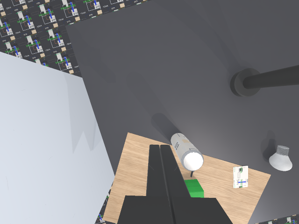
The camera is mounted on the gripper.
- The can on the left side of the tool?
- no
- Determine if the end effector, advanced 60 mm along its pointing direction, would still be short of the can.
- yes
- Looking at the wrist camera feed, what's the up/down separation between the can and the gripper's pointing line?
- 49 mm down
